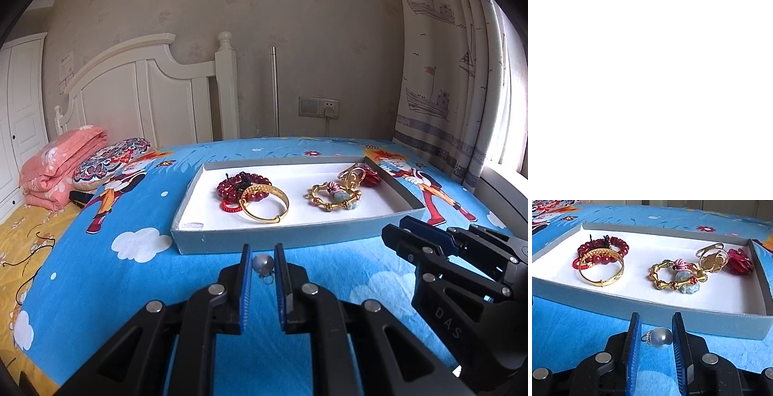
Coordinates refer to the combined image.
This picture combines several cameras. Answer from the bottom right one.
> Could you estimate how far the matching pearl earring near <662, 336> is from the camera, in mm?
~117 mm
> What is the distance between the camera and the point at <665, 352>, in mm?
~174 mm
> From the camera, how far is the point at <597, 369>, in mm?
~72 mm
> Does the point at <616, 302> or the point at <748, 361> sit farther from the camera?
The point at <616, 302>
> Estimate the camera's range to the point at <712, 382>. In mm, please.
~69 mm
